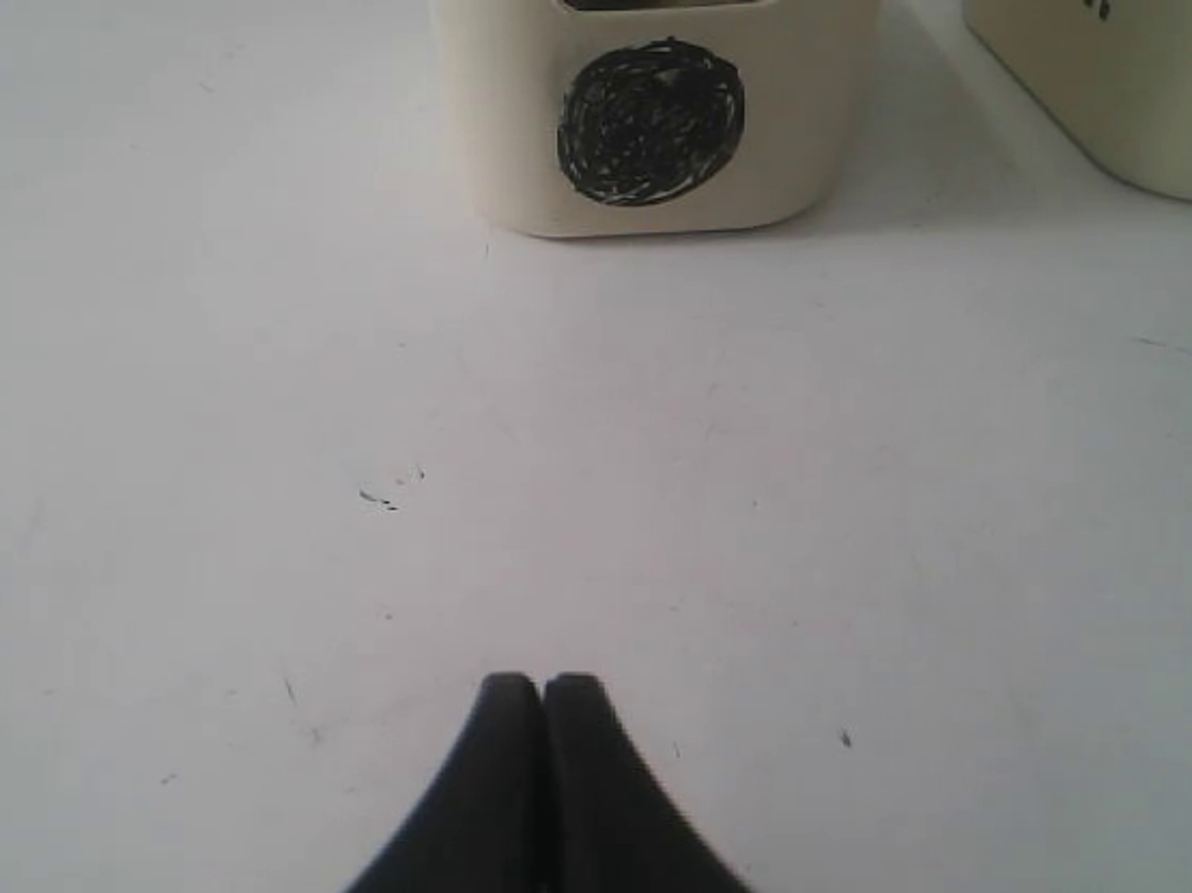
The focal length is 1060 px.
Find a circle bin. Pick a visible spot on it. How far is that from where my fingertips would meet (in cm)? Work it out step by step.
Where the fingertips would meet: pixel (540, 751), depth ≈ 12.0 cm
Circle bin: pixel (659, 130), depth ≈ 38.6 cm
Ahead = object depth − fingertip depth = 38.6 − 12.0 = 26.6 cm
Right of the fingertips ≈ 4.7 cm
Down from the fingertips ≈ -15.5 cm
Total distance = √(ahead² + right² + down²) = √(26.6² + 4.7² + (-15.5)²) = 31.1 cm
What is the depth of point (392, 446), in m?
0.34
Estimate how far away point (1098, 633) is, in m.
0.28
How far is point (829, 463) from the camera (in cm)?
32.9
